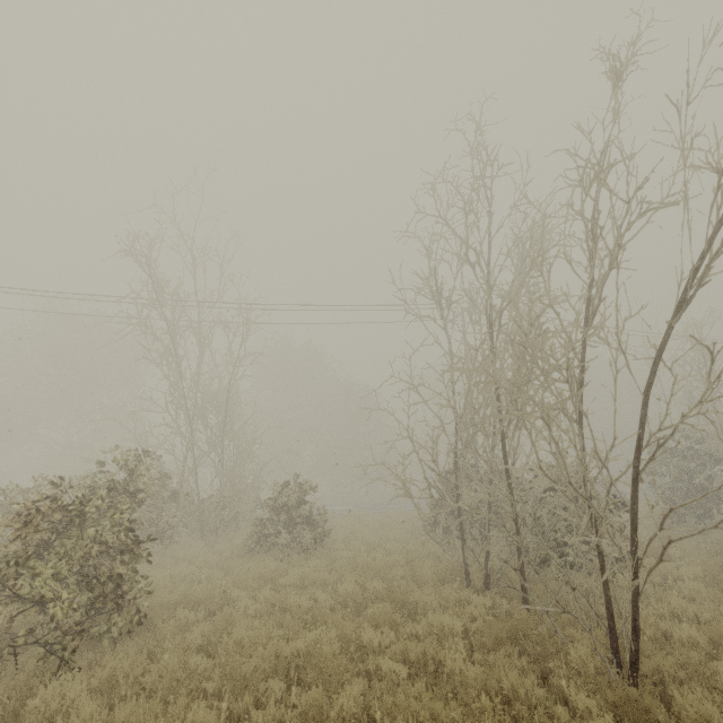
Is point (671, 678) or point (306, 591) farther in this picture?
point (306, 591)

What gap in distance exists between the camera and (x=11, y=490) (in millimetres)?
10656

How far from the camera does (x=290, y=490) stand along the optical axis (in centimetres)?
1314

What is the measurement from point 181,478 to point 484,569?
40.8 feet

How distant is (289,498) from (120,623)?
24.2 ft

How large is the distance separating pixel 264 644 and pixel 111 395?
3378 cm

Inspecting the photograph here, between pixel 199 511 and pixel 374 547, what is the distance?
8.22m

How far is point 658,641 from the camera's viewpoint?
6.50 metres

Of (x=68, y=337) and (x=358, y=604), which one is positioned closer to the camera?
(x=358, y=604)

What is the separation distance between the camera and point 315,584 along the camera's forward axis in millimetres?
9188

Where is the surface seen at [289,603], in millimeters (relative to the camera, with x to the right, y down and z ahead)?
(-1495, 5051, 7535)

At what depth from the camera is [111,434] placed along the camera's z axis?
31328 mm

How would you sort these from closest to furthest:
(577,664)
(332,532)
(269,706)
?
(269,706)
(577,664)
(332,532)

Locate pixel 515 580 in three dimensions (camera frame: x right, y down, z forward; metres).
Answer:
(4.03, 5.72, 9.45)

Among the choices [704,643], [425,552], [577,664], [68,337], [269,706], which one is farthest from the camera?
[68,337]

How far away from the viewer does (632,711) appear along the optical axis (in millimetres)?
4410

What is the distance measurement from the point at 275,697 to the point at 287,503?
8526mm

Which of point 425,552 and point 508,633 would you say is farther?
point 425,552

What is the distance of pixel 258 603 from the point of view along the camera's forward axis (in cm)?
783

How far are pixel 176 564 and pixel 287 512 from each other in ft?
12.5

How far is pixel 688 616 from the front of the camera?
265 inches

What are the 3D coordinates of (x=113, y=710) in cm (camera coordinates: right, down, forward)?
(-332, 467, 484)
